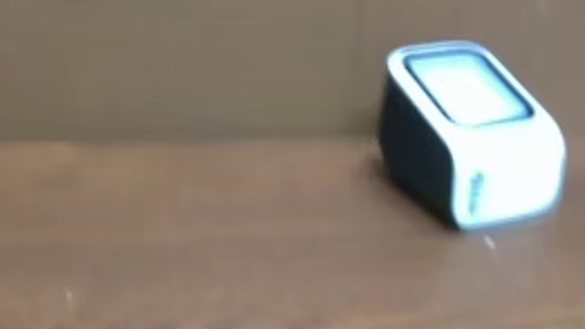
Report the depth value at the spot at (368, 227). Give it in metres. 0.502 metres
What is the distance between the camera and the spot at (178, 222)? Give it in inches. 19.3 inches
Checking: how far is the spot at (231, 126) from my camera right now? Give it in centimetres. 63.5 centimetres
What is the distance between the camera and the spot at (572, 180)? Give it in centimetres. 58.9 centimetres
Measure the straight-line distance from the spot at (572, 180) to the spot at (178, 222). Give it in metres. 0.306 metres
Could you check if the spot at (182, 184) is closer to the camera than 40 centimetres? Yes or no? no
